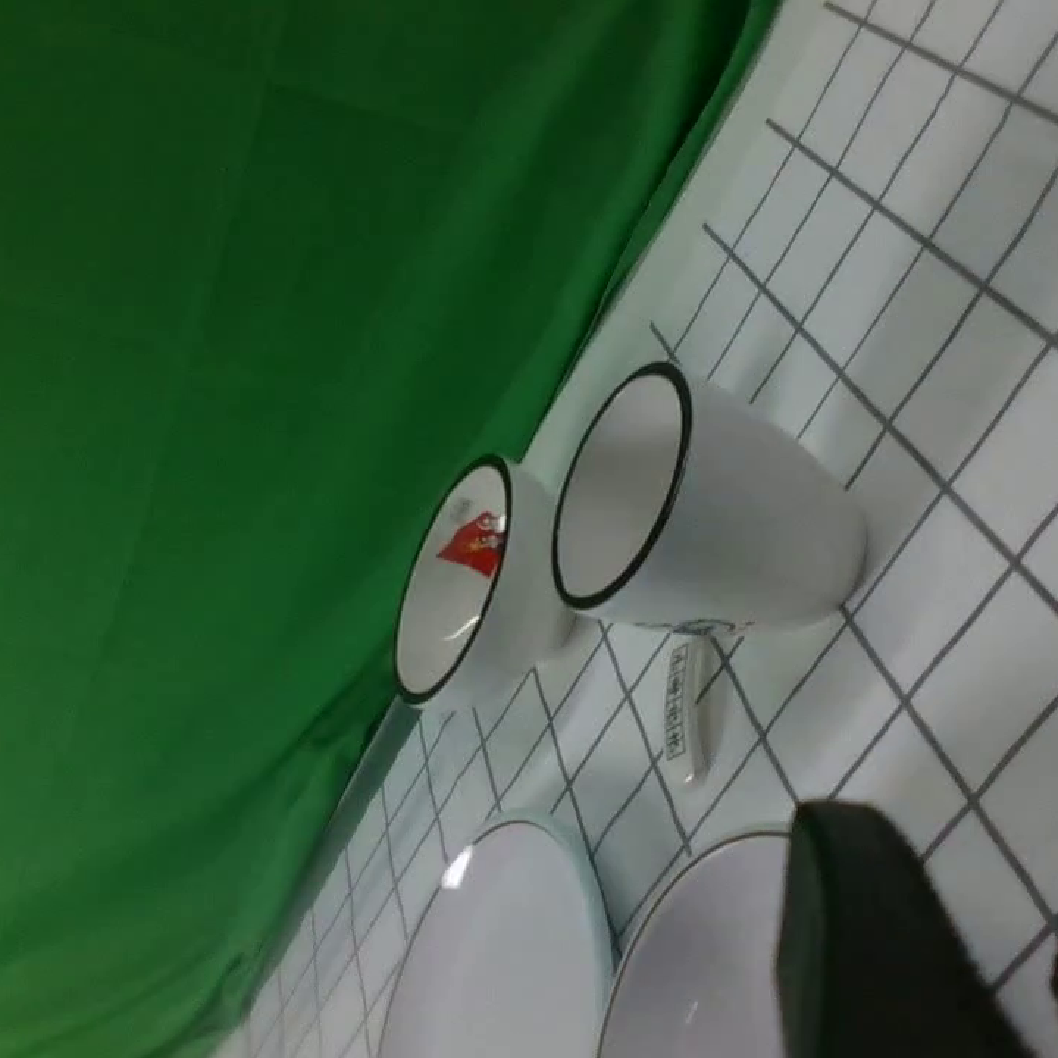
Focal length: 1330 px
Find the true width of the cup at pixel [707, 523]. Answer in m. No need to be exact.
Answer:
A gripper closing on the cup at pixel [707, 523] needs an opening of about 0.09 m.
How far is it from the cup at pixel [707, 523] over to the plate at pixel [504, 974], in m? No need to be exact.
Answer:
Measured point to point, the cup at pixel [707, 523] and the plate at pixel [504, 974] are 0.24 m apart.
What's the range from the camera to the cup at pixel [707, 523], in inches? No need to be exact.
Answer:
In camera coordinates, the cup at pixel [707, 523] has a depth of 15 in.
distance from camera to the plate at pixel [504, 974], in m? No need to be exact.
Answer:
In camera coordinates, the plate at pixel [504, 974] has a depth of 0.53 m.
